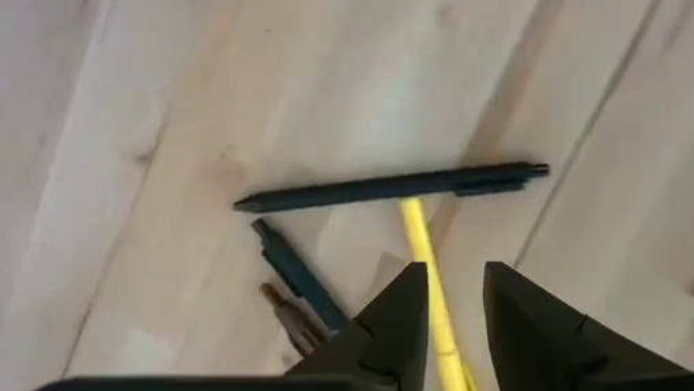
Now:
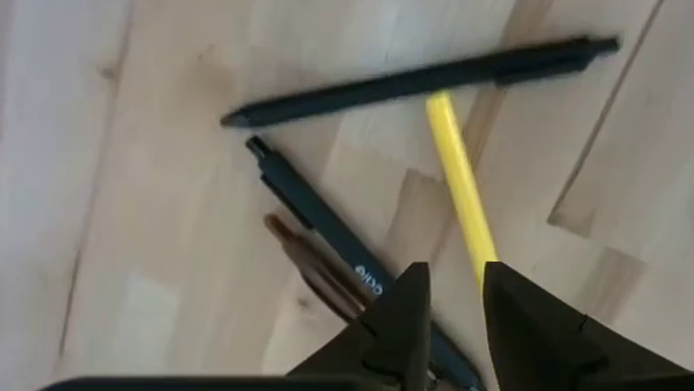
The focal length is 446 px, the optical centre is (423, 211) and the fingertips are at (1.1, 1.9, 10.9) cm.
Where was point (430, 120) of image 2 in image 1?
[403, 216]
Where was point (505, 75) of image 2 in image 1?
[462, 189]
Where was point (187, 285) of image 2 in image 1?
[184, 338]
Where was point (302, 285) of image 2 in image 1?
[287, 342]
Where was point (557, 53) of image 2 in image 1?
[504, 173]
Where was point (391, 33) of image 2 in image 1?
[378, 144]
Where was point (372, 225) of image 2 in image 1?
[350, 297]
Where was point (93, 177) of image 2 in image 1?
[114, 243]
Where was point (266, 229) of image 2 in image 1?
[260, 295]
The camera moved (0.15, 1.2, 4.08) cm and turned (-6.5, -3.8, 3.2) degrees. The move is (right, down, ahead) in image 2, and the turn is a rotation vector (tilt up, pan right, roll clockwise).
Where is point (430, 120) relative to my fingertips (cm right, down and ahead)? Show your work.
Same point in image 1: (403, 216)
Lens distortion: small
Without the rotation = (403, 216) rotated by (6.5, 3.8, -3.2) degrees = (431, 166)
Disparity in y = 166 - 120 = 46 px
Pixels from centre = 166 - 211 = -45 px
Depth = (focal length * move down - pixels from centre * move ahead) / disparity = (446 * 1.2 - (-45) * 4.08) / 46 = (535.2 - (-183.6)) / 46 = 718.8 / 46 = 15.6 cm
Right of the camera = (x - centre x) * depth / focal length = (430 - 423) * 15.6 / 446 = 0.2 cm
Down from the camera = (y - centre y) * depth / focal length = (120 - 211) * 15.6 / 446 = -3.2 cm
From the fingertips = (right, down, depth) - fingertips = (0.2, -3.2, 15.6) - (1.1, 1.9, 10.9) = (-0.9, -5.1, 4.7) cm
If I closed now, would that point be between the fingertips? no
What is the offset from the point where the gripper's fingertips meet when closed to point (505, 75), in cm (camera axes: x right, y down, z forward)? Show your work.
Same point in image 1: (462, 189)
Lens distortion: small
Without the rotation = (462, 189) rotated by (6.5, 3.8, -3.2) degrees = (490, 134)
Disparity in y = 134 - 75 = 59 px
Pixels from centre = 134 - 211 = -77 px
Depth = (focal length * move down - pixels from centre * move ahead) / disparity = (446 * 1.2 - (-77) * 4.08) / 59 = (535.2 - (-314.16)) / 59 = 849.36 / 59 = 14.4 cm
Right of the camera = (x - centre x) * depth / focal length = (505 - 423) * 14.4 / 446 = 2.6 cm
Down from the camera = (y - centre y) * depth / focal length = (75 - 211) * 14.4 / 446 = -4.4 cm
From the fingertips = (right, down, depth) - fingertips = (2.6, -4.4, 14.4) - (1.1, 1.9, 10.9) = (1.5, -6.3, 3.5) cm
If I closed now, would that point be between the fingertips? no
